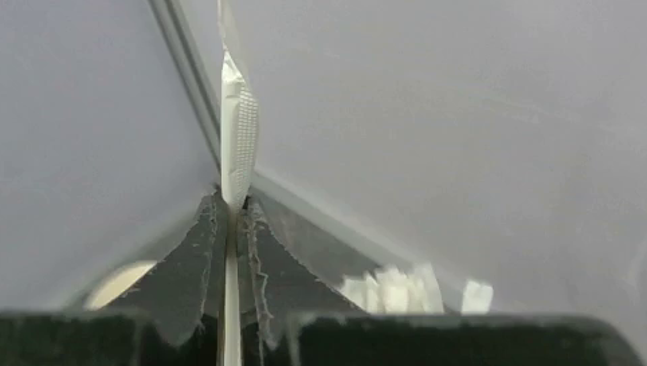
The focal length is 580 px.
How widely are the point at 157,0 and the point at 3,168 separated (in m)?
0.286

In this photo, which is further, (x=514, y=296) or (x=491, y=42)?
(x=514, y=296)

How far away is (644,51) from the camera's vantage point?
339mm

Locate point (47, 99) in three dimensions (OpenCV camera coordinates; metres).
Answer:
(-0.341, -0.102, 0.672)

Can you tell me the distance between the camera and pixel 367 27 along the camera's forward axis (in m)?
0.492

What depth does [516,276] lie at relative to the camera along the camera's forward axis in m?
0.542

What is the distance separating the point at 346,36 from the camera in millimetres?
519

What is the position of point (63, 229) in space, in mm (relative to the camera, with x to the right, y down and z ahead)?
(-353, 65, 753)

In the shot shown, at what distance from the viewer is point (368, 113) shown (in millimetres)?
561

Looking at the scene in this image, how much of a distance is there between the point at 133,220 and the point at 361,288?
1.836ft

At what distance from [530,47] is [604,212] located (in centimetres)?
12.7

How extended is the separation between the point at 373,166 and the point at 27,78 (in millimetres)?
419

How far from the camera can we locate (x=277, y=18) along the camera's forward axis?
0.576m

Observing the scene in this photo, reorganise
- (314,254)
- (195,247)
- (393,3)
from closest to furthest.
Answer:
(195,247), (393,3), (314,254)

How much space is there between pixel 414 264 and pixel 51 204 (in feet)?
1.517

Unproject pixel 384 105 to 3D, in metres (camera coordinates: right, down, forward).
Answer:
(0.053, -0.071, 0.535)

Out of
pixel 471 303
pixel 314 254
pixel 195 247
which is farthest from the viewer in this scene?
pixel 314 254

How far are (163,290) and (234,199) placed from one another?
51mm

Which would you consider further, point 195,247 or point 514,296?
point 514,296

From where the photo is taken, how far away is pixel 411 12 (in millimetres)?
446

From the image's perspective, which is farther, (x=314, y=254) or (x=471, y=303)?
(x=314, y=254)

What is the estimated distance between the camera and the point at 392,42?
0.479 meters

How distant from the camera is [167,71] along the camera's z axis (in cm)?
76.9
